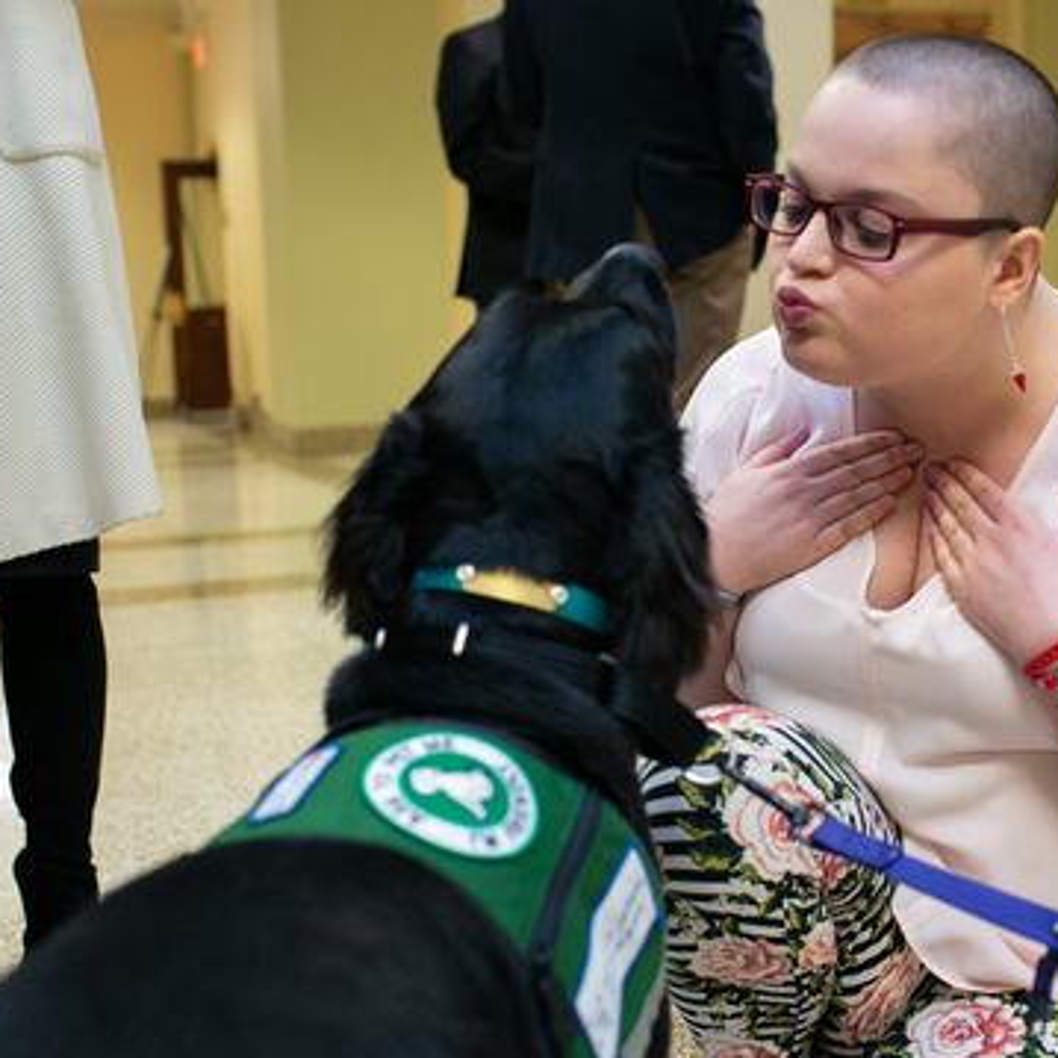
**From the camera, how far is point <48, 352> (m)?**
2.433 m

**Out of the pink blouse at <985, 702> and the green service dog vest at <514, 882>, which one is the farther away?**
the pink blouse

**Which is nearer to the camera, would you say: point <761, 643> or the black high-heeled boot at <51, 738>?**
point <761, 643>

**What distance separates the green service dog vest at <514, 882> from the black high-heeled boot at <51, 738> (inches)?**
35.7 in

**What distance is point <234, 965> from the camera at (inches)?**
62.7 in

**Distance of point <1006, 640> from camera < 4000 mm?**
yes

